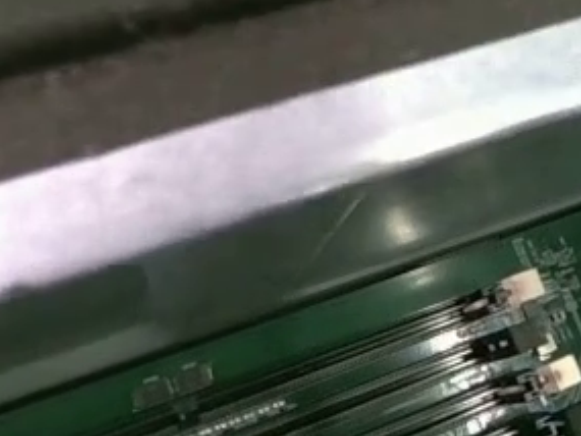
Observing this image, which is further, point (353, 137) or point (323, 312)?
point (323, 312)

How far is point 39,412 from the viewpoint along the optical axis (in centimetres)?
17.5

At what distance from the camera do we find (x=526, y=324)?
0.576 ft

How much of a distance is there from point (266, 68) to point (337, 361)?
0.151 meters

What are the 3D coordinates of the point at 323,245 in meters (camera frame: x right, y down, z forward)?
(0.006, 0.004, 0.135)

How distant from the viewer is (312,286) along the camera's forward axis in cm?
18.3

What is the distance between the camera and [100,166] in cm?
3.8

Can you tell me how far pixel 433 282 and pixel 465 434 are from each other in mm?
36

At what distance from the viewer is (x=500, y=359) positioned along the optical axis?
0.186 m

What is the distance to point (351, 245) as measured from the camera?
0.147 metres

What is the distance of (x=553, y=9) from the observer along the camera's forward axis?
0.143 ft

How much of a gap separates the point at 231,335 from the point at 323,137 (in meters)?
0.148

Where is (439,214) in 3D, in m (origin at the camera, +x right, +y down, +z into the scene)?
(0.028, -0.001, 0.150)

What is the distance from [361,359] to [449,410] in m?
0.023

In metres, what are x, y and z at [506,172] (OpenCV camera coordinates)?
(0.035, -0.007, 0.129)

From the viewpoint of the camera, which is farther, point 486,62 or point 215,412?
point 215,412

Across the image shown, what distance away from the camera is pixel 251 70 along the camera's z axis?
4.0 centimetres

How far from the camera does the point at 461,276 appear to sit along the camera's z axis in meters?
0.194

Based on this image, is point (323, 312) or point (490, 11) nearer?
point (490, 11)
